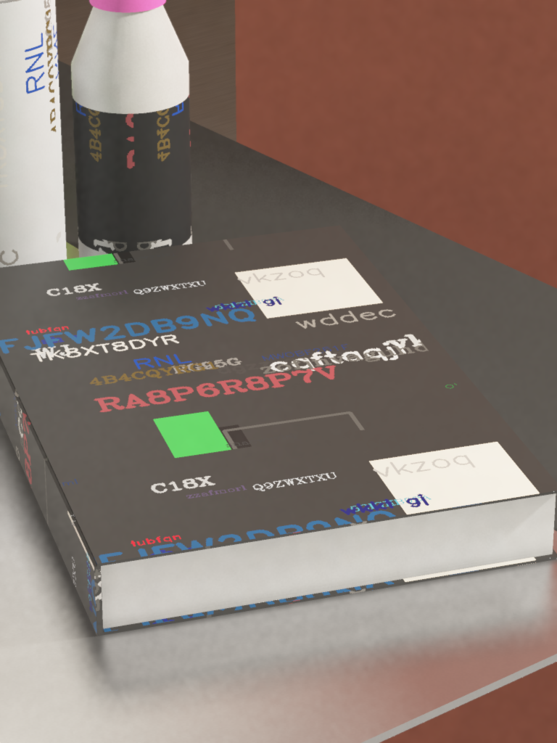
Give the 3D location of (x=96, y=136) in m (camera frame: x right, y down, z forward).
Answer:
(-0.072, -0.093, 0.952)

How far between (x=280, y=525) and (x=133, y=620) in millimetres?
55

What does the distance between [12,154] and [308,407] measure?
0.176 metres

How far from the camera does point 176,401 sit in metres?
0.833

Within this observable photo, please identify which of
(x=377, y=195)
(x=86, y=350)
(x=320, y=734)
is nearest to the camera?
(x=320, y=734)

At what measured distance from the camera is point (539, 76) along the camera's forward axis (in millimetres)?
1187

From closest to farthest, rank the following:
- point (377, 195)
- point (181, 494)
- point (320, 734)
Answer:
1. point (320, 734)
2. point (181, 494)
3. point (377, 195)

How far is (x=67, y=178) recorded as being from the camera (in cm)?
109.2

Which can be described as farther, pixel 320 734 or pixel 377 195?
pixel 377 195

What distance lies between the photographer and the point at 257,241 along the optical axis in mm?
957

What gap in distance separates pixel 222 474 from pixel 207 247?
7.24 inches

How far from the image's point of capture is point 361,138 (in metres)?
1.312

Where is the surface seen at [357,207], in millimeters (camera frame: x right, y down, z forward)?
(35, -72, 1062)

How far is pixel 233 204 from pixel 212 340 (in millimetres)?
199

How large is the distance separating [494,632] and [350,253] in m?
0.237

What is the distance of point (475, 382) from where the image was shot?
910mm

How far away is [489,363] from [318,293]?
0.236 feet

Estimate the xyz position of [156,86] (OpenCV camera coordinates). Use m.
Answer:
(-0.048, -0.111, 0.942)

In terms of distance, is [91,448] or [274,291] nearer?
[91,448]

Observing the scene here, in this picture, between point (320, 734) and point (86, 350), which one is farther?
point (86, 350)

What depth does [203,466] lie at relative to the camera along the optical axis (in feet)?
2.596

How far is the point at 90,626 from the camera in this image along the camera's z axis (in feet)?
2.470

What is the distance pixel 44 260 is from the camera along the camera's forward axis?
952 millimetres
